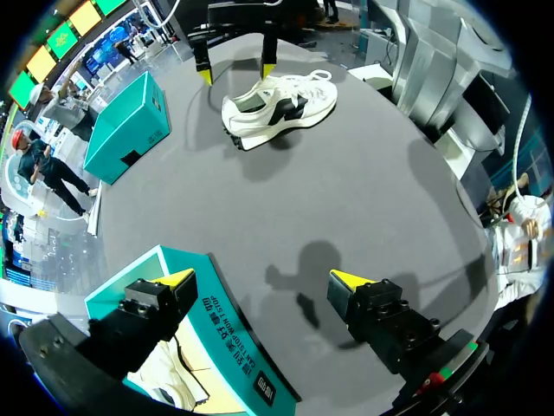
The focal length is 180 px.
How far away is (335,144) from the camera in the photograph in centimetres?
36.7

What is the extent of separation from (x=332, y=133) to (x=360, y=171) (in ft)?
0.366

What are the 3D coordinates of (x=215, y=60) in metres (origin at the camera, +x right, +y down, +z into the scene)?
(-0.257, -0.678, 0.613)

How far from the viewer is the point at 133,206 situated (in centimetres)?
40.8

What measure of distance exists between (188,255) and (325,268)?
0.229 meters

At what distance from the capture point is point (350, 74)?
1.467 ft

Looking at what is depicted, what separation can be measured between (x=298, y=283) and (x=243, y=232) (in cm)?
13.6

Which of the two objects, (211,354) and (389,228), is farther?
(389,228)

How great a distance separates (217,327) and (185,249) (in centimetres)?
18.9

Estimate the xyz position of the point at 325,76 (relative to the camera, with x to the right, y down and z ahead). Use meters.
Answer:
(0.174, -0.415, 0.455)

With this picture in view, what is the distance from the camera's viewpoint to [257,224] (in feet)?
1.112

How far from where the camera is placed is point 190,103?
507 millimetres

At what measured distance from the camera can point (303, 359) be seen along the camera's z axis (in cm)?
24.3

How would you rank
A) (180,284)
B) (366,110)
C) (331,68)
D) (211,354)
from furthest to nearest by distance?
1. (331,68)
2. (366,110)
3. (211,354)
4. (180,284)

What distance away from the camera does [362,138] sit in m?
0.362

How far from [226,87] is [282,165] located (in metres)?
0.379

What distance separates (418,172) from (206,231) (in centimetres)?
48.6

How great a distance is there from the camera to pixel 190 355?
26.2 cm

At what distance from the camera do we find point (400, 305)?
0.199 feet

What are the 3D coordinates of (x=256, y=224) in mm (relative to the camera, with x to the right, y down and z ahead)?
(-27, 32, 339)

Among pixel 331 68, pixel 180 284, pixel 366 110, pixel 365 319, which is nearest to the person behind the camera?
pixel 365 319

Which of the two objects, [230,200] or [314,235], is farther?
[230,200]

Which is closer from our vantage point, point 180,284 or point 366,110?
point 180,284
